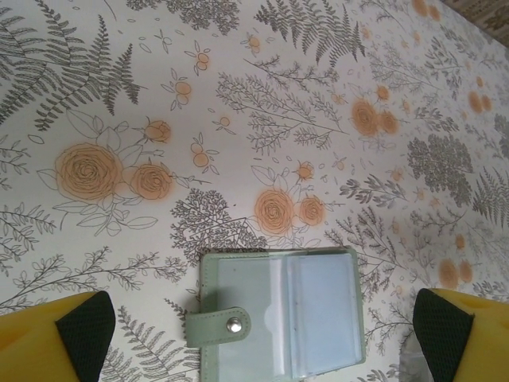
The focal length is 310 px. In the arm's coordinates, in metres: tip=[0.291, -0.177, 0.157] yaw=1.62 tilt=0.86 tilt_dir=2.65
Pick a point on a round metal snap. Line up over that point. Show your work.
Round metal snap: pixel (234, 325)
Where the gripper would land: (156, 287)
Gap right in the image: about 0.047 m
Gap up in the image: about -0.025 m
Image right, in the arm's axes = (cos(yaw), sin(yaw)) = (cos(1.62), sin(1.62)) = (-0.049, 0.999)
Image up, in the arm's axes = (-sin(yaw), cos(yaw)) = (-0.999, -0.049)
Move = gap right * image right + gap up * image up = 0.047 * (-0.049, 0.999) + (-0.025) * (-0.999, -0.049) = (0.023, 0.048) m
Target = tip + move = (0.291, -0.177) + (0.023, 0.048) = (0.314, -0.129) m
Length of the move = sqrt(0.023^2 + 0.048^2) = 0.053 m
Lined up before moving (within 0.02 m)? 0.053 >= 0.02, so no
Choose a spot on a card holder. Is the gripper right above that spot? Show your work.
Card holder: pixel (290, 302)
Where the gripper would land: (156, 287)
Gap right in the image: about 0.107 m
Gap up in the image: about -0.015 m
Image right, in the arm's axes = (cos(yaw), sin(yaw)) = (cos(1.62), sin(1.62)) = (-0.049, 0.999)
Image up, in the arm's axes = (-sin(yaw), cos(yaw)) = (-0.999, -0.049)
Move = gap right * image right + gap up * image up = 0.107 * (-0.049, 0.999) + (-0.015) * (-0.999, -0.049) = (0.010, 0.108) m
Target = tip + move = (0.291, -0.177) + (0.010, 0.108) = (0.301, -0.069) m
Length of the move = sqrt(0.010^2 + 0.108^2) = 0.108 m
Lined up (within 0.02 m)? 0.108 >= 0.02, so no
